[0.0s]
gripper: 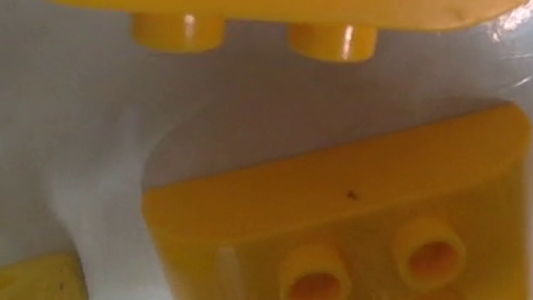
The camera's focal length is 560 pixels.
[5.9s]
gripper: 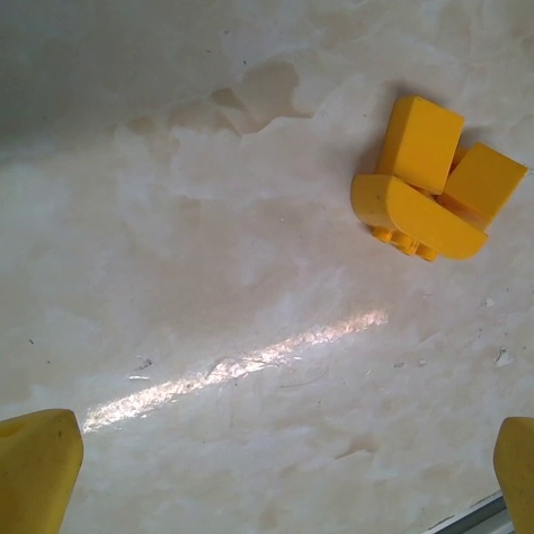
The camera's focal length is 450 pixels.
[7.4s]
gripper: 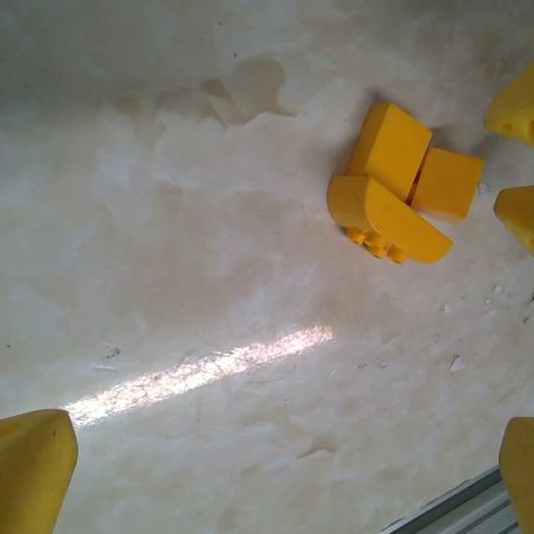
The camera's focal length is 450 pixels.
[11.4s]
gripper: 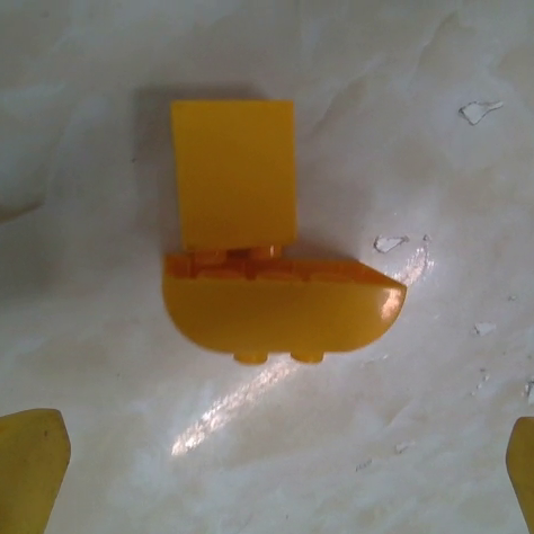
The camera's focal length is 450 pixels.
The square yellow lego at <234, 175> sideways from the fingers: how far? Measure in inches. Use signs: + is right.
-0.6

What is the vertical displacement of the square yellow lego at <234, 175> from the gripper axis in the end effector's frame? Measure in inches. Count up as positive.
1.7

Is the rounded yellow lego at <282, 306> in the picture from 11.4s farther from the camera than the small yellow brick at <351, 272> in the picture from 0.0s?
Yes.

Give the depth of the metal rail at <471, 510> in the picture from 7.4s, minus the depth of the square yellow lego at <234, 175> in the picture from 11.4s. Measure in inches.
8.8

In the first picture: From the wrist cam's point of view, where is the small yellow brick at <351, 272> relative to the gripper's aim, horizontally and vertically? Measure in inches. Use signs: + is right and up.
(0.1, 0.6)

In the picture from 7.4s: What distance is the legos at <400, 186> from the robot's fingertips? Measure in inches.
6.4

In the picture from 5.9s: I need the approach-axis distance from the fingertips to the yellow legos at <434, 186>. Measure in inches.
5.6

